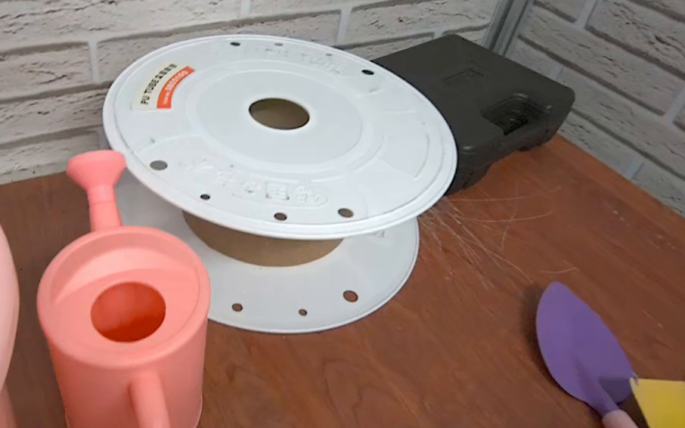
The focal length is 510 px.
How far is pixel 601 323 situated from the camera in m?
0.49

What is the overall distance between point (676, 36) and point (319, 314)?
1.734ft

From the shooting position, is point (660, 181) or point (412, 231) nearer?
point (412, 231)

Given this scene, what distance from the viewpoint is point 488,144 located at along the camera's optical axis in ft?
1.86

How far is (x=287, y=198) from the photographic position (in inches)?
14.41

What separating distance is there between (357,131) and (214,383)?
0.743ft

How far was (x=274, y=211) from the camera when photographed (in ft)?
1.16

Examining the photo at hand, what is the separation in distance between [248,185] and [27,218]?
228 millimetres

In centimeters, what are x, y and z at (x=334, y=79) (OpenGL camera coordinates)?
(-1.3, 12.1, -51.0)

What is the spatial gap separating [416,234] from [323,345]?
0.16 metres

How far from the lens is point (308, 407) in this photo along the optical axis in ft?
1.21

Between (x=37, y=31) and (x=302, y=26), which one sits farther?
(x=302, y=26)

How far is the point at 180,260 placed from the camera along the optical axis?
28.2 centimetres

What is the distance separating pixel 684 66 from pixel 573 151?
0.13m

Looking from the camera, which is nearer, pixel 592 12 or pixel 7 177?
pixel 7 177

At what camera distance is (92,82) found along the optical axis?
485mm

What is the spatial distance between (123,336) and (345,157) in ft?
0.72

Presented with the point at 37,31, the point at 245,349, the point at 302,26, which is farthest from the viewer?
the point at 302,26

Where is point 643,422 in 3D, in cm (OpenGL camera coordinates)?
(21.4, -14.5, -43.5)

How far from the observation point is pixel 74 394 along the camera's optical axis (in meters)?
0.25

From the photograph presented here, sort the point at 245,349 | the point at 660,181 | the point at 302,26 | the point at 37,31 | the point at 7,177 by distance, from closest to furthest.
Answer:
the point at 245,349
the point at 37,31
the point at 7,177
the point at 302,26
the point at 660,181

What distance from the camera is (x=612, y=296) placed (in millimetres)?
536

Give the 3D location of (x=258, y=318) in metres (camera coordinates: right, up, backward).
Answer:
(-0.071, -0.080, -0.406)
